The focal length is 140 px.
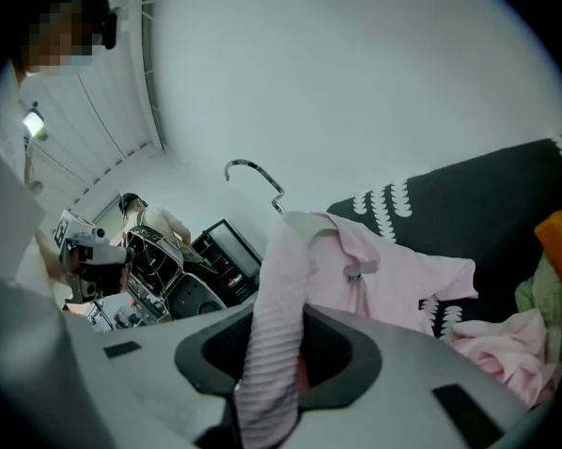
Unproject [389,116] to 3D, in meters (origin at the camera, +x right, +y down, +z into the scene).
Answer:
(0.261, -0.264, 0.247)

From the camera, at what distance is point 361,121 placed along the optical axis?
0.304 metres

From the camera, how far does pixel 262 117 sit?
1.665 ft

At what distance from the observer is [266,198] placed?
848mm

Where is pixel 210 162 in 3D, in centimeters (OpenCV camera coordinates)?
(-54.5, -48.4, 98.6)

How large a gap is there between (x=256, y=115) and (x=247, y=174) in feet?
1.180

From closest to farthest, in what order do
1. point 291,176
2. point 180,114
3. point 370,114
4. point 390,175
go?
point 370,114, point 390,175, point 291,176, point 180,114

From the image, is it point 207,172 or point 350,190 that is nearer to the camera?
point 350,190

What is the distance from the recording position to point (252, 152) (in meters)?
0.680

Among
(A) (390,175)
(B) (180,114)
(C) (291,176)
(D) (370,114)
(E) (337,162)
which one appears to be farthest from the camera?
(B) (180,114)

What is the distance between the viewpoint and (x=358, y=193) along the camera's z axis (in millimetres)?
441

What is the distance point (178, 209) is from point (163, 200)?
267 millimetres

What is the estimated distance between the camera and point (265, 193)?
0.828 m

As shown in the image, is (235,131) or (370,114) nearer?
(370,114)

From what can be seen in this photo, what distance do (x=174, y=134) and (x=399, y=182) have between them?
6.087ft

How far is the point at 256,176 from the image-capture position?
2.581ft

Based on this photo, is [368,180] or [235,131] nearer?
[368,180]

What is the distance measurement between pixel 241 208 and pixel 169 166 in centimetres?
159.2

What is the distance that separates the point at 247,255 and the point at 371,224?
5.307 ft

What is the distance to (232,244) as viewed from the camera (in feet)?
5.633

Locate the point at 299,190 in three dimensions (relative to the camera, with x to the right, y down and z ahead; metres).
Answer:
(0.083, -0.156, 0.636)

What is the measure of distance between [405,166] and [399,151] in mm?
42

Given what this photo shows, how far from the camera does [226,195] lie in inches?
46.09
